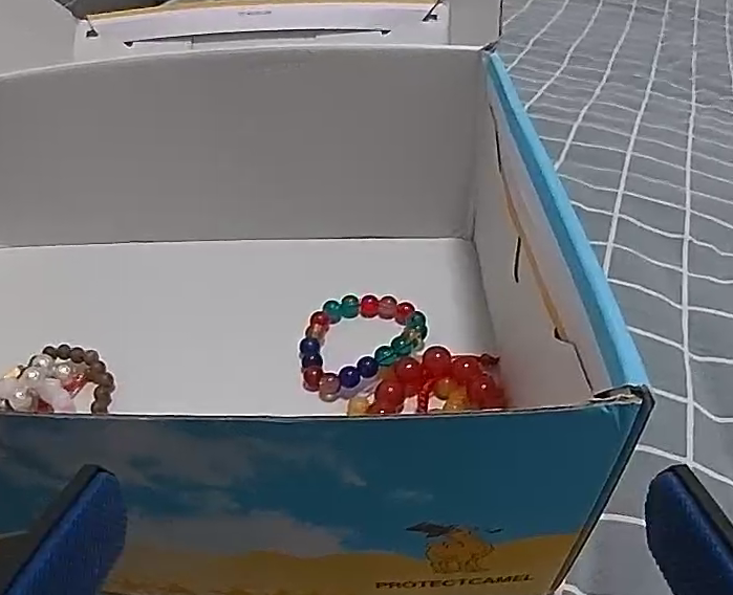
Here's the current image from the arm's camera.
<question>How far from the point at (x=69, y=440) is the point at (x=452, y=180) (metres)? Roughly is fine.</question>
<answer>roughly 0.27 metres</answer>
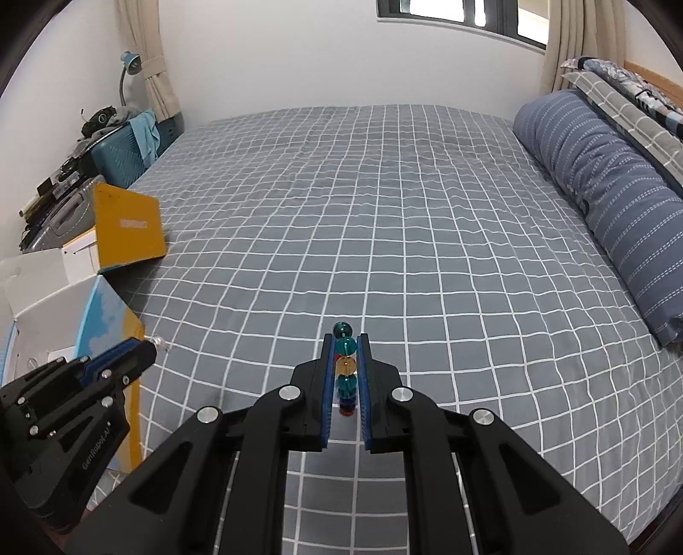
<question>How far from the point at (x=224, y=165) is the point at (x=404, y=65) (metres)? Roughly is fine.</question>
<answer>roughly 0.76 metres</answer>
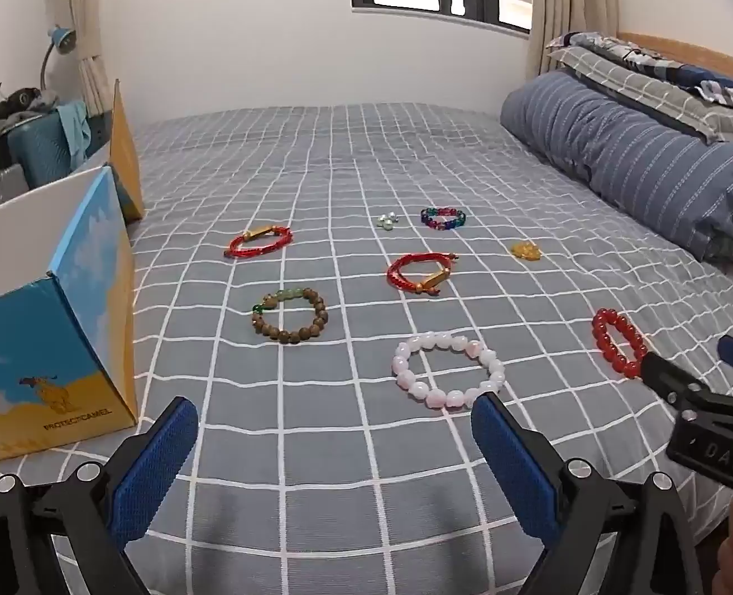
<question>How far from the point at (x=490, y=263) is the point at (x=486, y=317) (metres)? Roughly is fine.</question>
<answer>roughly 0.09 metres</answer>
